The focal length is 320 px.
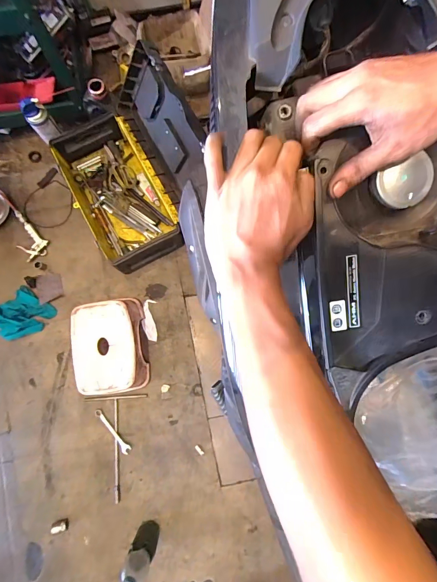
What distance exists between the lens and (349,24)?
0.37 m

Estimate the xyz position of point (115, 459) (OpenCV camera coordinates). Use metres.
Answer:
(-0.330, 0.541, 1.012)

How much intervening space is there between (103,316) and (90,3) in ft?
4.01

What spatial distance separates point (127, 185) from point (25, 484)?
1025mm

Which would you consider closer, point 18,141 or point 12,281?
point 12,281

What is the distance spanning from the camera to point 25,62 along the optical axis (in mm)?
1118

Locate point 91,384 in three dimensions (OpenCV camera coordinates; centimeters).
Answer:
(-35.4, 26.1, 88.2)

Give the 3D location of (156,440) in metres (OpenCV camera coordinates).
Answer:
(-0.201, 0.483, 1.022)

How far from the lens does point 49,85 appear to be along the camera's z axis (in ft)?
3.58

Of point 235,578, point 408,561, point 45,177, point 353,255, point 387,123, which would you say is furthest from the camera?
point 45,177

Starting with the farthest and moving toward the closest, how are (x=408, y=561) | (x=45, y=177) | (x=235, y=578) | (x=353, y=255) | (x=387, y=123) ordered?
(x=45, y=177) > (x=235, y=578) > (x=353, y=255) > (x=387, y=123) > (x=408, y=561)

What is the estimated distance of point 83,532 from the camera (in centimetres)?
97.6

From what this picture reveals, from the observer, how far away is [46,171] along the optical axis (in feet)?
3.86

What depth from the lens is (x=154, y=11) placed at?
129.2 cm

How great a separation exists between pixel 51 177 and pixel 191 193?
78.0cm

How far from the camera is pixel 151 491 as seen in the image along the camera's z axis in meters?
1.00

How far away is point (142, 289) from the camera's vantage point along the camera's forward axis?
1.08 m

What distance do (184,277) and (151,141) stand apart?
449mm

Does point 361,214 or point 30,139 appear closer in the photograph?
point 361,214

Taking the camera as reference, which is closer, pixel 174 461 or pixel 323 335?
pixel 323 335

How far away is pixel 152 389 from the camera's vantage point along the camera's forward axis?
3.385 ft

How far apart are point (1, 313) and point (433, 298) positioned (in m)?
1.17

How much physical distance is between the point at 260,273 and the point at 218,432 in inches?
35.99
